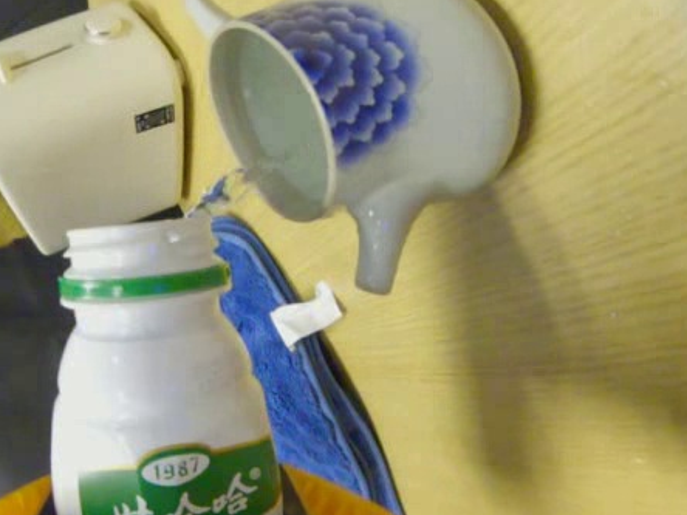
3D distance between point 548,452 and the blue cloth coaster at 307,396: 18.1 centimeters
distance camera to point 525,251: 17.5 centimeters
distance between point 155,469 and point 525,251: 14.6 centimeters
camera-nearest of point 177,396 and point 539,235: Point 177,396
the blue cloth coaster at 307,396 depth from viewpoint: 32.8 centimeters
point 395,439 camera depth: 30.5 centimeters
